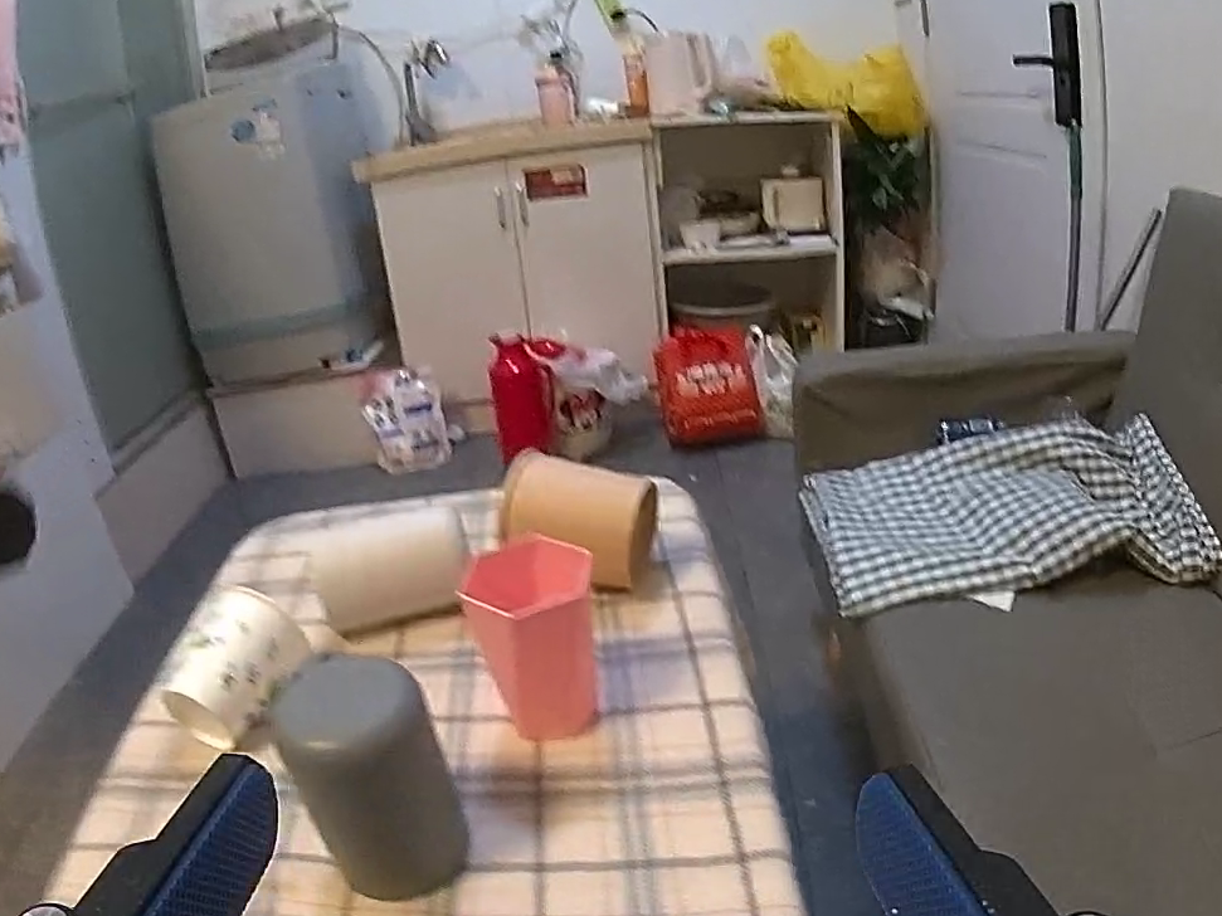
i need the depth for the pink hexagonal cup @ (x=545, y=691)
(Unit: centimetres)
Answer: Approximately 39 cm.
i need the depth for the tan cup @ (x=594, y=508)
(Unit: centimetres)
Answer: Approximately 49 cm.
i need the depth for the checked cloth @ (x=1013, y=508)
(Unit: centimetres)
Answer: Approximately 83 cm.
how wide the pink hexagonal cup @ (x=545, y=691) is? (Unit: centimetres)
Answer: Approximately 6 cm.
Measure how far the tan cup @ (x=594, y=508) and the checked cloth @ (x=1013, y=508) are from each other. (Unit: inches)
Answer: Approximately 24 in.
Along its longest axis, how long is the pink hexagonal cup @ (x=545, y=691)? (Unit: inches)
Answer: Approximately 4 in.
